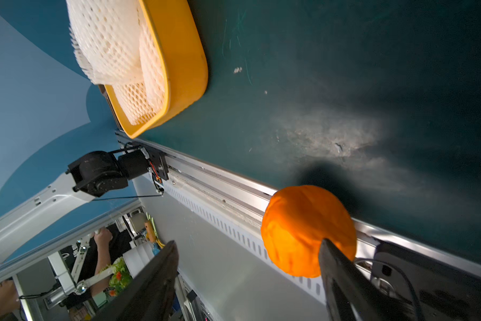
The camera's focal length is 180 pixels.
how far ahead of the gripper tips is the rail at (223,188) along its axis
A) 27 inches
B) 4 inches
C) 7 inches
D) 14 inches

C

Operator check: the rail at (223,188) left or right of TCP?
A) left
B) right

A

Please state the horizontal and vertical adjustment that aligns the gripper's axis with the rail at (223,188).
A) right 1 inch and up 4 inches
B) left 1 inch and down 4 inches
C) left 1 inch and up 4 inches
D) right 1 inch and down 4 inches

B

